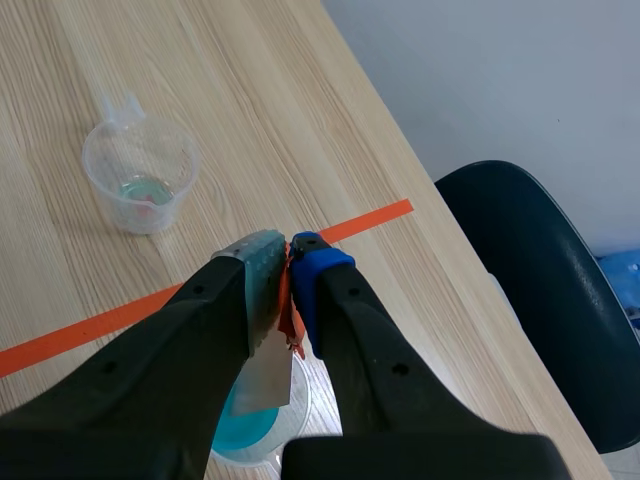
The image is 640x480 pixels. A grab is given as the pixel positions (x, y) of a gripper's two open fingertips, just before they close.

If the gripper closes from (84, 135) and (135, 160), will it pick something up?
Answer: Yes

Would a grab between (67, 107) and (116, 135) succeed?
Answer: No

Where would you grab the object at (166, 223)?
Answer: [[173, 172], [207, 174]]

